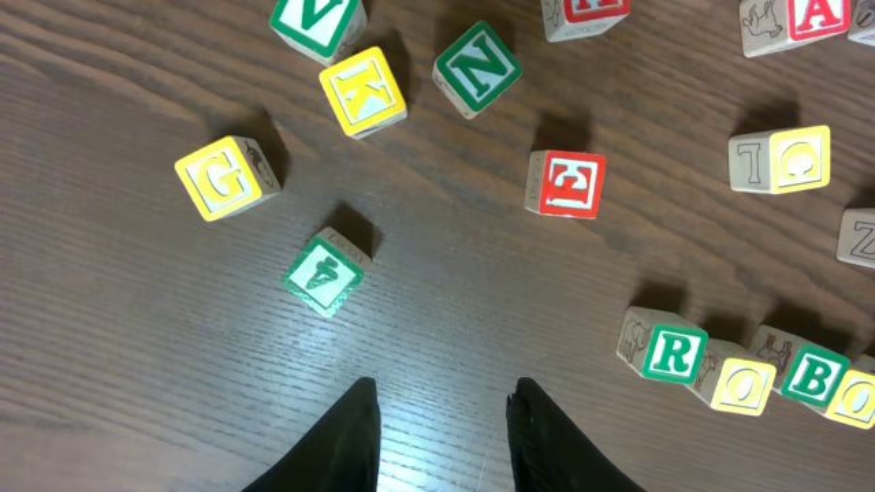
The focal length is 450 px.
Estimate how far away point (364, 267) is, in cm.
21.8
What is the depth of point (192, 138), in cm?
22.4
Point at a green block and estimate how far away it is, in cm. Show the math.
Pixel: (479, 69)
Edge pixels: (447, 95), (504, 45)
Apparent span = sqrt((504 - 447)^2 + (95 - 45)^2) = 76 px
Actual span: about 3.2 cm
Depth = focal length * actual span / apparent span = 450 * 3.2 / 76 = 18.9 cm
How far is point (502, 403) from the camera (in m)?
0.259
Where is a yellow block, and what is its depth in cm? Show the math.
Pixel: (800, 145)
Edge pixels: (799, 128), (802, 190)
Apparent span = sqrt((802 - 799)^2 + (190 - 128)^2) = 62 px
Actual span: about 3.0 cm
Depth = focal length * actual span / apparent span = 450 * 3.0 / 62 = 21.8 cm
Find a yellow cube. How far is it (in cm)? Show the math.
Pixel: (226, 172)
Edge pixels: (190, 195), (264, 159)
Apparent span = sqrt((264 - 190)^2 + (195 - 159)^2) = 82 px
Actual span: about 3.7 cm
Depth = focal length * actual span / apparent span = 450 * 3.7 / 82 = 20.3 cm
